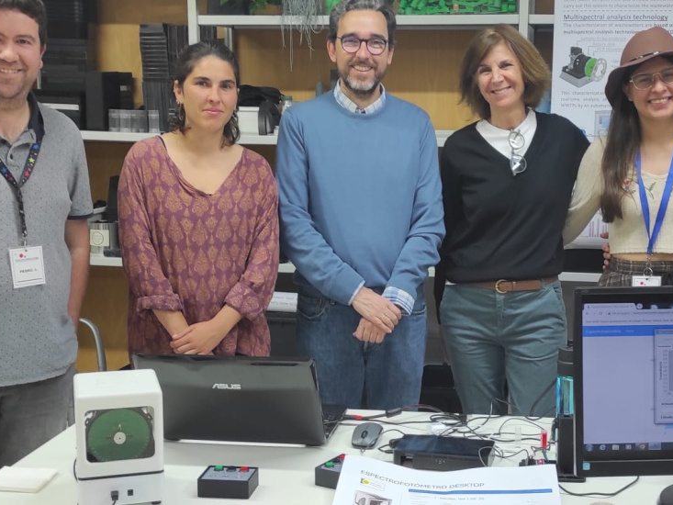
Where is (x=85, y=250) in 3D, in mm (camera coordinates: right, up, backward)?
(-737, 7, -2387)

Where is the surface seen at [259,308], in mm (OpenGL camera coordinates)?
(-218, -158, -2283)

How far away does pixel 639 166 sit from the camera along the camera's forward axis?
229 cm

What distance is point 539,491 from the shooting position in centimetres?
149

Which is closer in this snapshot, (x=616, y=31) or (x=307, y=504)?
(x=307, y=504)

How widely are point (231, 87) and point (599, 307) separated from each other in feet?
4.39

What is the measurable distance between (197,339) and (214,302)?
118 millimetres

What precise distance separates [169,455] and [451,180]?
1.28 m

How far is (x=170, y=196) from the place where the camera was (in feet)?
7.37

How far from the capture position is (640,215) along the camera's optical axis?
2252 millimetres

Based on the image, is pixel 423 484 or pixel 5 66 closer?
pixel 423 484

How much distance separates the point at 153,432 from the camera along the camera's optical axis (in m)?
1.47

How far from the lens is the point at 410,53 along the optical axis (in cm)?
366

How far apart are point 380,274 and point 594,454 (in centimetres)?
108

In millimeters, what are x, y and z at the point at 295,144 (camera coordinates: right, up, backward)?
(-127, 333, -2481)

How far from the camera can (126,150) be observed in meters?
3.94

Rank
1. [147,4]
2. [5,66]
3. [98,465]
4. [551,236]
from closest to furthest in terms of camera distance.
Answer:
[98,465]
[5,66]
[551,236]
[147,4]

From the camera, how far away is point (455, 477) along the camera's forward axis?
154cm

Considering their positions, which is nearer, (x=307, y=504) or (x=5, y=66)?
(x=307, y=504)

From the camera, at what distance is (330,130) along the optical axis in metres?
2.48

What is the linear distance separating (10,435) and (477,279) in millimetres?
1383

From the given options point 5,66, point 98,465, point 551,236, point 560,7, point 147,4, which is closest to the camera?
point 98,465

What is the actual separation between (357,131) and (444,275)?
550 millimetres
